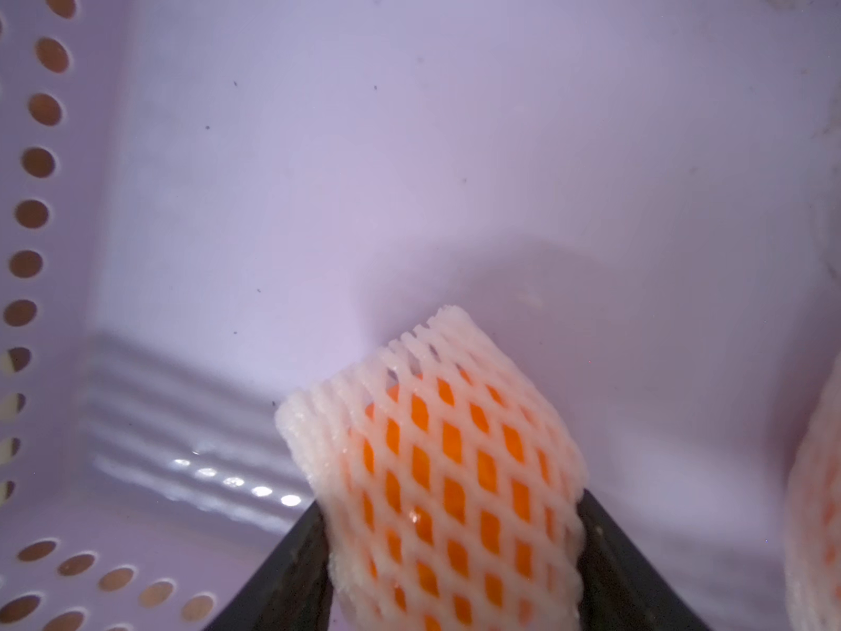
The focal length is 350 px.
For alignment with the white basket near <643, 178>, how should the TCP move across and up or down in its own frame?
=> Right: 5.7 cm / up: 7.3 cm.
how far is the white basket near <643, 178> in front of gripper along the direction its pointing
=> 5.3 cm.
